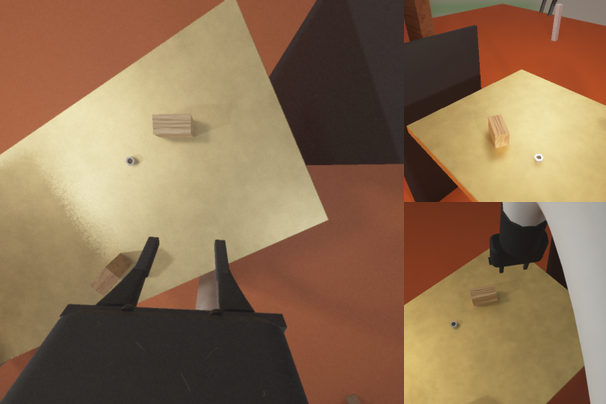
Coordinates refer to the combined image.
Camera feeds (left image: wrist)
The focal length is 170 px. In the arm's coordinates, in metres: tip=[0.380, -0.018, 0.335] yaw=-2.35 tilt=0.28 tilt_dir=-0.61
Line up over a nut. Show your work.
Nut: pixel (128, 162)
Going straight down, the gripper lands at: (205, 188)
Gap right in the picture ~ -0.178 m
Gap up in the picture ~ 0.053 m
Picture right, in the arm's axes = (cos(yaw), sin(yaw)) = (cos(-2.35), sin(-2.35)) = (-0.703, -0.711)
Picture up, in the arm's axes = (-sin(yaw), cos(yaw)) = (0.711, -0.703)
Move = gap right * picture right + gap up * picture up = -0.178 * (-0.703, -0.711) + 0.053 * (0.711, -0.703) = (0.163, 0.089) m
Target = tip + move = (0.380, -0.018) + (0.163, 0.089) = (0.543, 0.071) m
Length of the move = sqrt(0.163**2 + 0.089**2) = 0.186 m
Already lined up (within 0.02 m)? 0.186 >= 0.02, so no
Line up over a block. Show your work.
Block: pixel (172, 126)
Going straight down, the gripper lands at: (205, 188)
Gap right in the picture ~ -0.069 m
Gap up in the picture ~ 0.128 m
Picture right, in the arm's axes = (cos(yaw), sin(yaw)) = (cos(-2.35), sin(-2.35)) = (-0.703, -0.711)
Picture up, in the arm's axes = (-sin(yaw), cos(yaw)) = (0.711, -0.703)
Move = gap right * picture right + gap up * picture up = -0.069 * (-0.703, -0.711) + 0.128 * (0.711, -0.703) = (0.140, -0.041) m
Target = tip + move = (0.380, -0.018) + (0.140, -0.041) = (0.520, -0.059) m
Length of the move = sqrt(0.140**2 + (-0.041)**2) = 0.146 m
Already lined up (within 0.02 m)? 0.146 >= 0.02, so no
